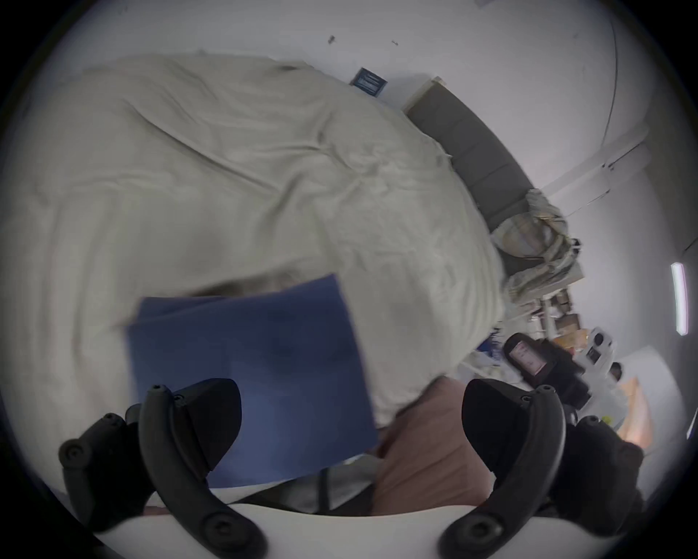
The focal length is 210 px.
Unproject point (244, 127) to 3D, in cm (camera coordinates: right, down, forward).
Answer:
(-17.3, -25.1, 25.3)

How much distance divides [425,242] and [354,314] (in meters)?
0.266

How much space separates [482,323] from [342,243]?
44.5 centimetres

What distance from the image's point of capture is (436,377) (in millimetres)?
328

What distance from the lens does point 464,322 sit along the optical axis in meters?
0.421

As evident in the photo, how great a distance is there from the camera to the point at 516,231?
0.602m

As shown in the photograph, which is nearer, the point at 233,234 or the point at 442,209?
the point at 233,234

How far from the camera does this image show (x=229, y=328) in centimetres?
16.0

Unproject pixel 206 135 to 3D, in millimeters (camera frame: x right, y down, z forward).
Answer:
(-209, -212, 207)

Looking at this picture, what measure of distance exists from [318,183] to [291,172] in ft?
0.154

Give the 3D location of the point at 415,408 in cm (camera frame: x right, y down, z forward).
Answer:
(10.7, 20.7, 28.4)

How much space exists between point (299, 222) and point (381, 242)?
0.497 feet

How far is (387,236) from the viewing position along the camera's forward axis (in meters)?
0.365

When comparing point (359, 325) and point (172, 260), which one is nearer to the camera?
point (172, 260)

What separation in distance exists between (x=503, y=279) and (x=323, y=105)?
82.4cm

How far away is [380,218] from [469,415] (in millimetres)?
347

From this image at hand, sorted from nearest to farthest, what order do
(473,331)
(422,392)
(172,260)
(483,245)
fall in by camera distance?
(172,260)
(422,392)
(473,331)
(483,245)

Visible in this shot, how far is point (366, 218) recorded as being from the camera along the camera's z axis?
13.68 inches

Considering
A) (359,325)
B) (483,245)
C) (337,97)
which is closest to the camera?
(359,325)

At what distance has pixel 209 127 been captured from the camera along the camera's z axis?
0.212m

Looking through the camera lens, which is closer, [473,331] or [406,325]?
[406,325]

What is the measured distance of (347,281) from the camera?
0.280m

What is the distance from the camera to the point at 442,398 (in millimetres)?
292
